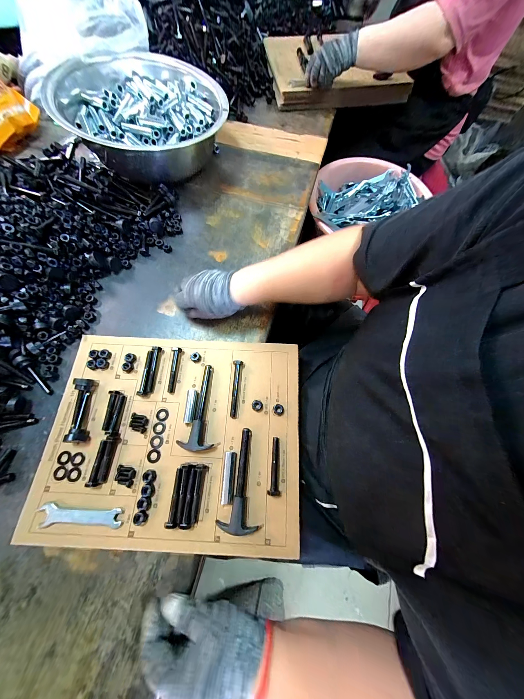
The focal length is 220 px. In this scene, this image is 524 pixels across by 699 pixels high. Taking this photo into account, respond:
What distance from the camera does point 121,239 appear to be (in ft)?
1.483

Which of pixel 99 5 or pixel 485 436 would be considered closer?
pixel 485 436

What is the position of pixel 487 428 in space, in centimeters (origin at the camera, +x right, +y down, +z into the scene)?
(14.4, 5.1, 14.2)

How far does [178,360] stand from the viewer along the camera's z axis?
38.6 cm

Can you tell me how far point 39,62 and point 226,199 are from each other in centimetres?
61.4

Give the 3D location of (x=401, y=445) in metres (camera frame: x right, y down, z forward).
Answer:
(0.121, 0.083, 0.193)

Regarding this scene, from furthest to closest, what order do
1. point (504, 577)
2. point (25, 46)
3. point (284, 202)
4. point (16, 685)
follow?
point (25, 46)
point (284, 202)
point (16, 685)
point (504, 577)

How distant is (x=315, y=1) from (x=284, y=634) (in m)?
1.799

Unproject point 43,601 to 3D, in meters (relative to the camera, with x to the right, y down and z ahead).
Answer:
(-0.275, 0.318, 0.281)

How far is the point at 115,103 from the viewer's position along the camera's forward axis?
1.642ft

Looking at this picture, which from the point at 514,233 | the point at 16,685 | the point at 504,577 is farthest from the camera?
the point at 16,685

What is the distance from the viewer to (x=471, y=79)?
65.4 centimetres

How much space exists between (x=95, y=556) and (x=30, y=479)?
14.9 centimetres

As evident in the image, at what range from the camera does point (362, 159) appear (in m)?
0.697

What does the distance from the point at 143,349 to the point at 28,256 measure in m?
0.255

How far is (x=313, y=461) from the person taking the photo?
0.332 m

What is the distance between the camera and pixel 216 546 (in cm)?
29.7

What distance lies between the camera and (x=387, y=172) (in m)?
0.694

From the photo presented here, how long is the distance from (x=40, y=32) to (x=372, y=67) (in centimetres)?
84.9

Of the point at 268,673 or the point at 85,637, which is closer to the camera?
the point at 268,673

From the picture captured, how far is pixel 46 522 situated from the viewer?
0.301 meters

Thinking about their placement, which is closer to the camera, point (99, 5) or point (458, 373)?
point (458, 373)

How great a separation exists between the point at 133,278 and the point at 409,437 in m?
0.518
